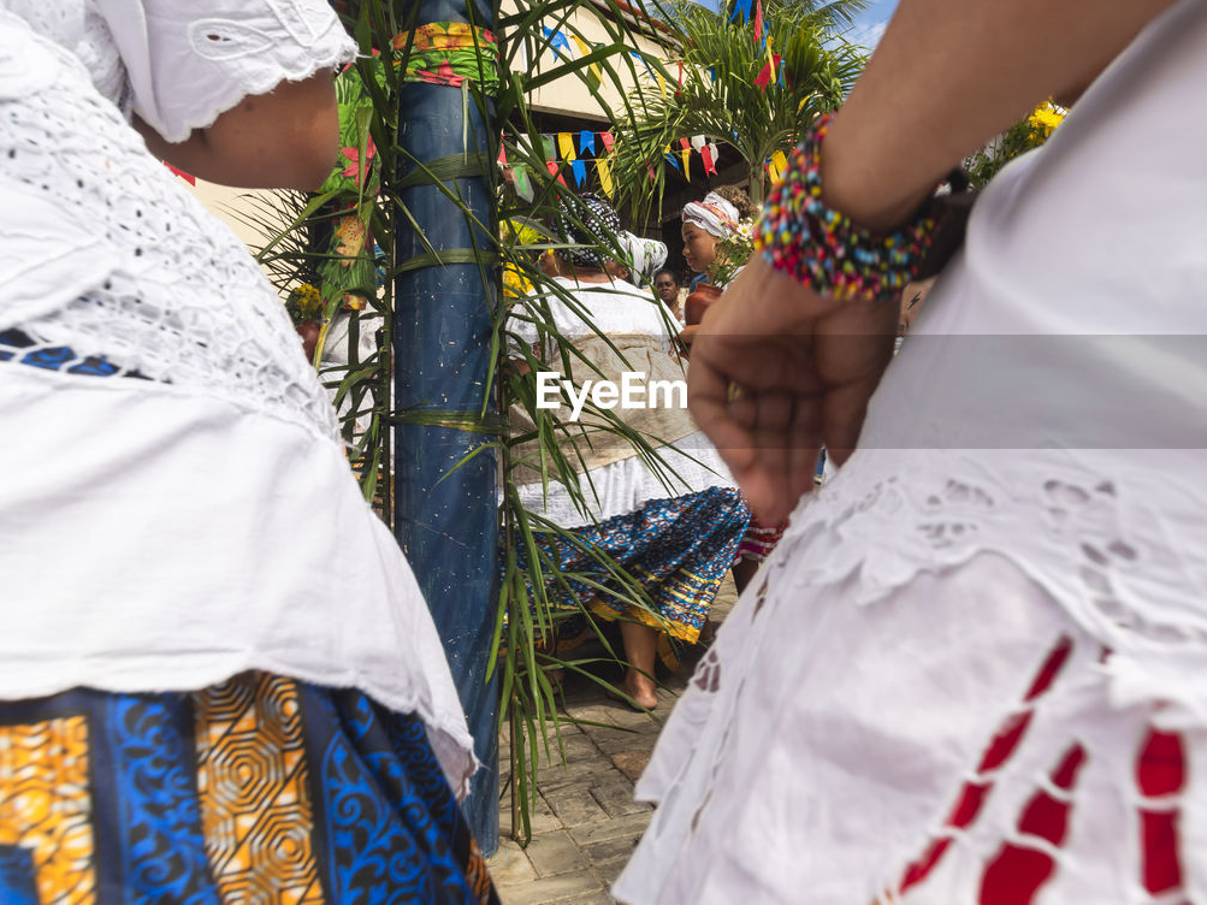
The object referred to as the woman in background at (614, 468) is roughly 4.9 ft long.
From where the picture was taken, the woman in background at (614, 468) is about 9.5 ft away.
